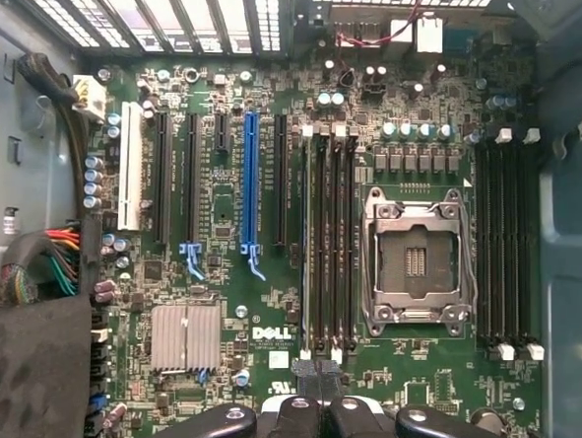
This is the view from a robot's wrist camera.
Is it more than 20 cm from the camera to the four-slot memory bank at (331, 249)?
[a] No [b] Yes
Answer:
b
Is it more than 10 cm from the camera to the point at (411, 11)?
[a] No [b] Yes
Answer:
b
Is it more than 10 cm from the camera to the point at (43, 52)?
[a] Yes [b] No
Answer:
a
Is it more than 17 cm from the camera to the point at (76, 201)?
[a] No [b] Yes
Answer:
b
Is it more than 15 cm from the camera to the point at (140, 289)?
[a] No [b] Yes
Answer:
b
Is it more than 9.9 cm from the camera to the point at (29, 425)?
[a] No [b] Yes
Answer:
b
